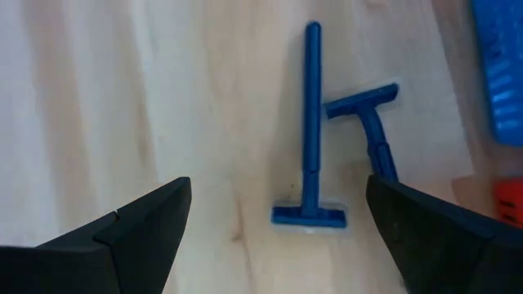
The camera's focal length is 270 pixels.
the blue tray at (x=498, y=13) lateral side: Right
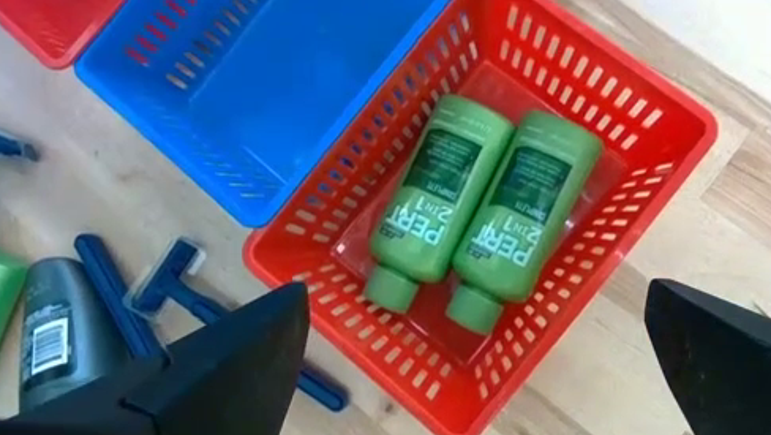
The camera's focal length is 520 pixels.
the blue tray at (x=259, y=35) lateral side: Left
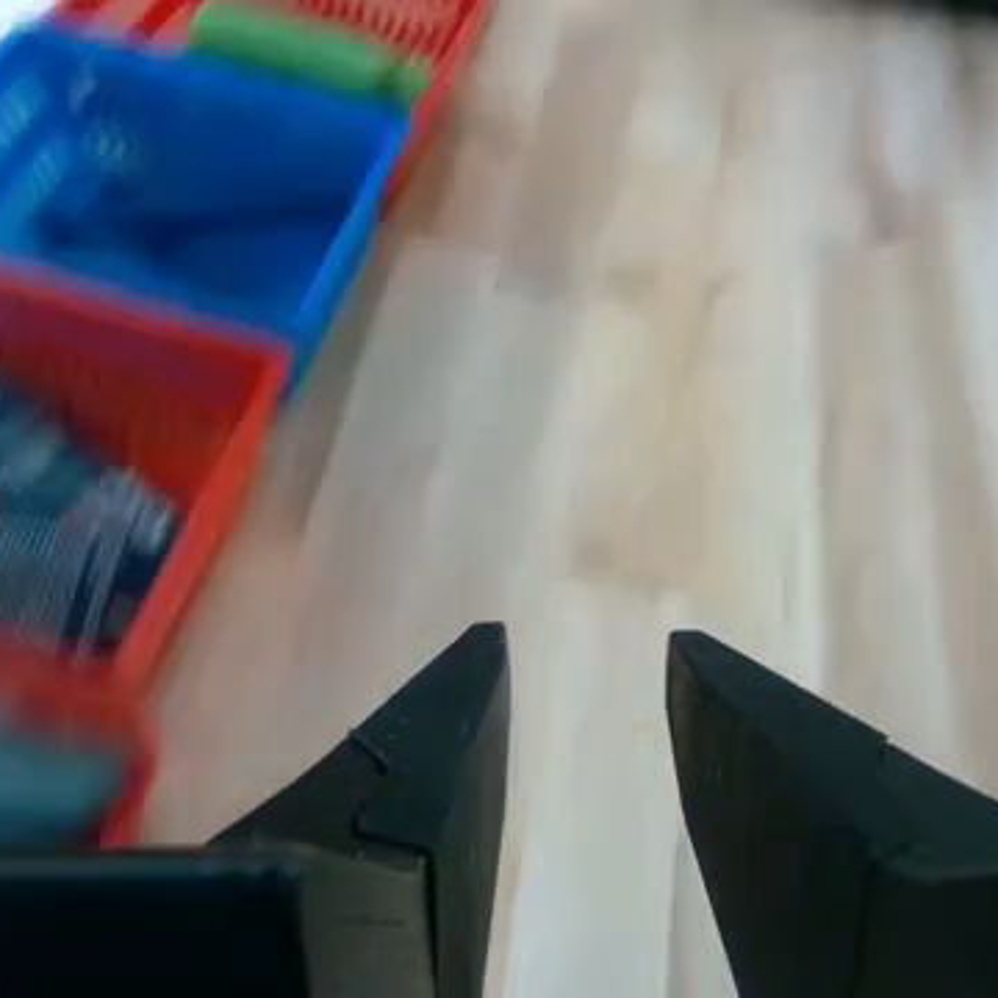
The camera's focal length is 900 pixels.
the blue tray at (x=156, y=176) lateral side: Left
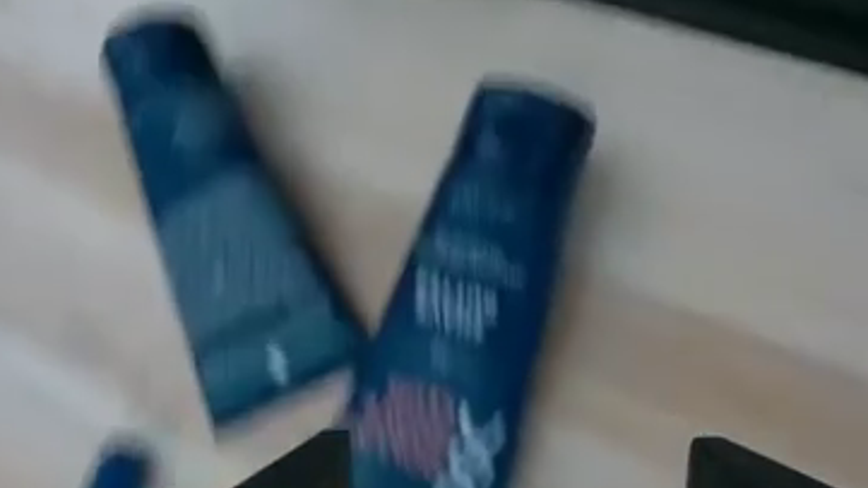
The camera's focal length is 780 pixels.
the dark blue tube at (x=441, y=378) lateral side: Left
